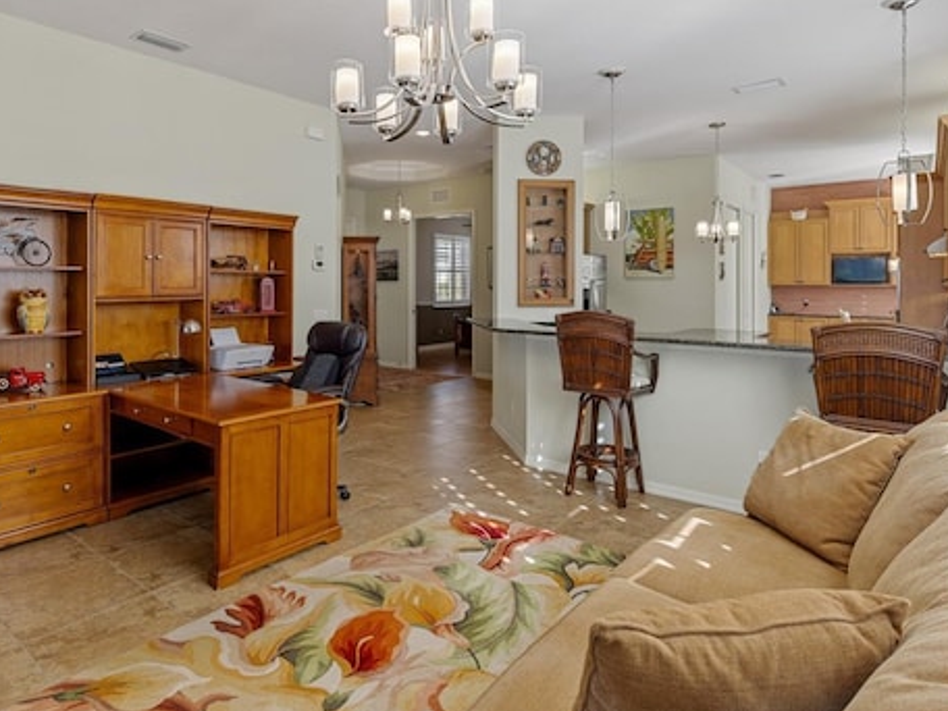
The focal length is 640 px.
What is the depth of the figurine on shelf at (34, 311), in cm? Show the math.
Edges: (32, 288), (32, 334)
True size ≈ 25.7 cm
Size in pixels = 334 − 288 = 46 px
Distance = focal length × true size / size in pixels = 640 × 25.7 / 46 = 357.6 cm
